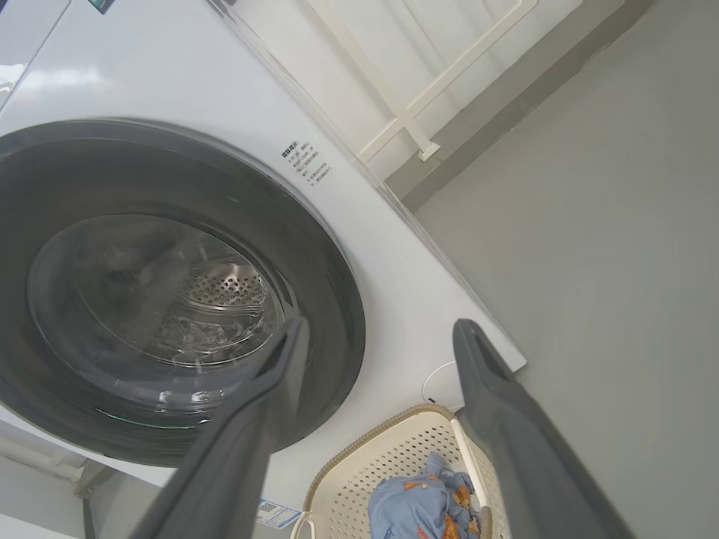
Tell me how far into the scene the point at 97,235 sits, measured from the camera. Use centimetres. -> 38.9 centimeters
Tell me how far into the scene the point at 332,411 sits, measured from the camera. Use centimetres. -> 48.2 centimeters
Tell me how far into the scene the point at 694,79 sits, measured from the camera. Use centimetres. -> 68.7 centimeters
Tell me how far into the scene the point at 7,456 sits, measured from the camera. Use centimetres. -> 121.8 centimeters
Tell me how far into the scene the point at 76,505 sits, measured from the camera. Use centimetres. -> 123.4 centimeters
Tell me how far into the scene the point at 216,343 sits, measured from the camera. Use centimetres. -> 50.9 centimeters
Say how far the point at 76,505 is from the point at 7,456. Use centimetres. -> 28.6 centimeters
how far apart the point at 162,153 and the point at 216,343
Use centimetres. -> 28.8 centimeters
